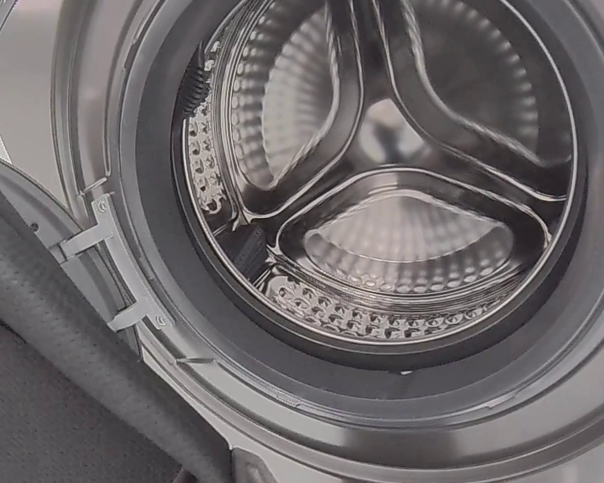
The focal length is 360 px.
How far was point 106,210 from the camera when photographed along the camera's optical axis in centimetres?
27.3

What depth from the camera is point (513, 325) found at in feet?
0.791

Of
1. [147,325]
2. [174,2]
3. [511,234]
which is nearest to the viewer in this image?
[174,2]

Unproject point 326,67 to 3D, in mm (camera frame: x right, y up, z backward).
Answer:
(38, 224, -449)

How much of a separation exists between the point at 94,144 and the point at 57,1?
0.118 meters

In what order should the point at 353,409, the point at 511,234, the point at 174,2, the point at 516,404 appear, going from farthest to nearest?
1. the point at 511,234
2. the point at 353,409
3. the point at 516,404
4. the point at 174,2

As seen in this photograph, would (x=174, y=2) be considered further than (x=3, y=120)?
No

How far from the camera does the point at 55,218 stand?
0.242m

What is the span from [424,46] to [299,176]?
23.9 cm

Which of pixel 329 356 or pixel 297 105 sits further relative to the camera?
pixel 297 105

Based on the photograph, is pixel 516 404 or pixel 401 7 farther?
pixel 401 7

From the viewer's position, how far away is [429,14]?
39.2 cm

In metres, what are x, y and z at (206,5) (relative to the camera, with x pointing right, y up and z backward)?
(-0.051, 0.144, -0.191)

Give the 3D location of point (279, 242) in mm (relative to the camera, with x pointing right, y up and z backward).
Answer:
(-35, -1, -587)

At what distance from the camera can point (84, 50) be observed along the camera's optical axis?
8.58 inches

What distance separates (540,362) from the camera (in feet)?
0.621

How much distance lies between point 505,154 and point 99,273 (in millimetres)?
464

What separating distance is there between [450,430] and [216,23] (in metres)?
0.324

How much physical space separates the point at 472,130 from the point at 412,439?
34.4cm

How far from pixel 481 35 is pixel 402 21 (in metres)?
0.094

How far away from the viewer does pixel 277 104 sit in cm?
50.2

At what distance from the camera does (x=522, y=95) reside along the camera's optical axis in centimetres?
39.4

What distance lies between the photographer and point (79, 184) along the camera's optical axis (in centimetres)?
27.7
